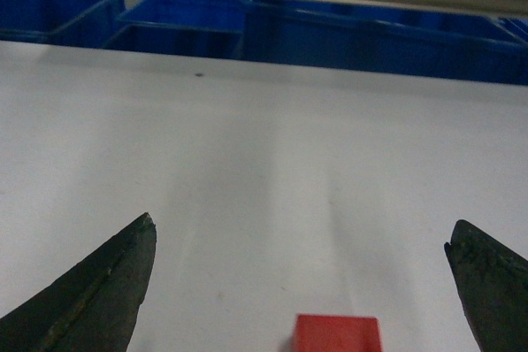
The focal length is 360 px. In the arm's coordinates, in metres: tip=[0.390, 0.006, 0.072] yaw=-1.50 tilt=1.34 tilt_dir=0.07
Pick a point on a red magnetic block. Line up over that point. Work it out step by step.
Red magnetic block: pixel (336, 332)
Where the gripper would land: (290, 316)
Offset right in the picture ≈ 0.018 m
Offset up in the picture ≈ -0.006 m
Picture right, in the arm's axes = (cos(yaw), sin(yaw)) = (cos(-1.50), sin(-1.50)) = (0.071, -0.997)
Picture up, in the arm's axes = (-sin(yaw), cos(yaw)) = (0.997, 0.071)
Move = offset right × picture right + offset up × picture up = 0.018 × (0.071, -0.997) + (-0.006) × (0.997, 0.071) = (-0.005, -0.018) m
Goal = tip + move = (0.390, 0.006) + (-0.005, -0.018) = (0.385, -0.012) m
Length of the move = √((-0.005)² + (-0.018)²) = 0.019 m
Lined up to begin with (within 0.02 m)? 0.019 < 0.02, so yes
